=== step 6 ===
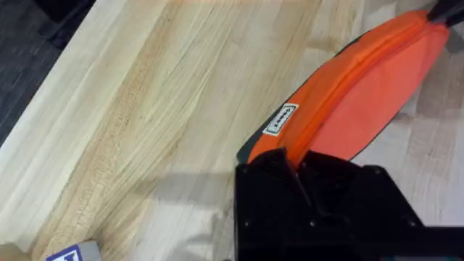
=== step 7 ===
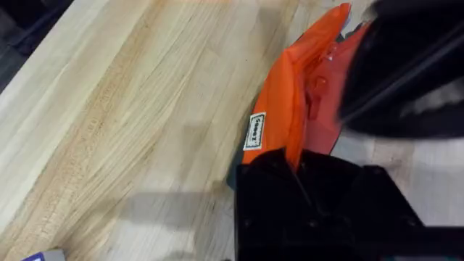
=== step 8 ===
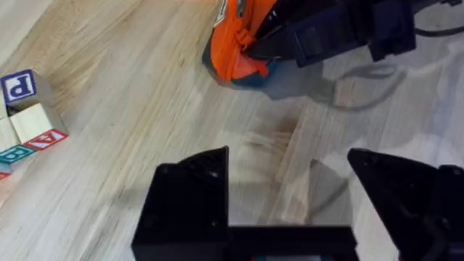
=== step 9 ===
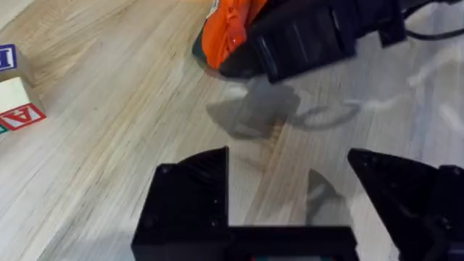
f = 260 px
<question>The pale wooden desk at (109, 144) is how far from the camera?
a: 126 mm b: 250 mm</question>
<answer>b</answer>
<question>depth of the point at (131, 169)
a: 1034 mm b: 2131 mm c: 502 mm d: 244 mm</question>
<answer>d</answer>
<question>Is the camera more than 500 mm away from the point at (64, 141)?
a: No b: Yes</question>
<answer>a</answer>
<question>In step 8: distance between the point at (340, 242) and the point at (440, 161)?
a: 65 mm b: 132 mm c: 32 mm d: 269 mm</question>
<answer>d</answer>
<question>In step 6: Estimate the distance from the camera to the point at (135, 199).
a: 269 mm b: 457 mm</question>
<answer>a</answer>
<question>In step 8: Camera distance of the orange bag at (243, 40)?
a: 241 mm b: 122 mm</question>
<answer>a</answer>
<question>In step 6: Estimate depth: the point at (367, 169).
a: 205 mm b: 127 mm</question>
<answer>b</answer>
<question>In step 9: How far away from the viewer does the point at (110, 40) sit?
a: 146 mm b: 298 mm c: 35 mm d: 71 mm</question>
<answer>b</answer>
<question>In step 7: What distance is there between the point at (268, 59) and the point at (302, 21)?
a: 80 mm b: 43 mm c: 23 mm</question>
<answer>a</answer>
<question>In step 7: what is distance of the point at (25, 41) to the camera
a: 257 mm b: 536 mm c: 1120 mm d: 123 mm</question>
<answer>c</answer>
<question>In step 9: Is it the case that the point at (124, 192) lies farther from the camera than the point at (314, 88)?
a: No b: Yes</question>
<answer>a</answer>
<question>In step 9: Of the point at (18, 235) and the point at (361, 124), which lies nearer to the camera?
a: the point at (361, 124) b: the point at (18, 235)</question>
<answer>b</answer>
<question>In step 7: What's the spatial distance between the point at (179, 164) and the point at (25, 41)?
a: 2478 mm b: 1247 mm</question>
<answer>b</answer>
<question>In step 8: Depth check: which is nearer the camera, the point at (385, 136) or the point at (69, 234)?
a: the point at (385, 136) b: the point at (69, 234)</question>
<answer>b</answer>
